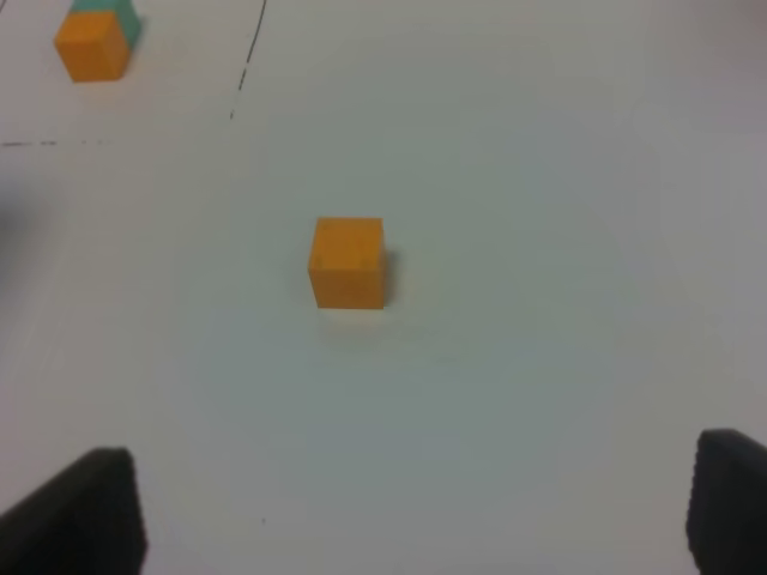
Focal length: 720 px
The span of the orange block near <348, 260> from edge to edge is 0.043 meters.
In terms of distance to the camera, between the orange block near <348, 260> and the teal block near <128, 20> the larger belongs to the teal block.
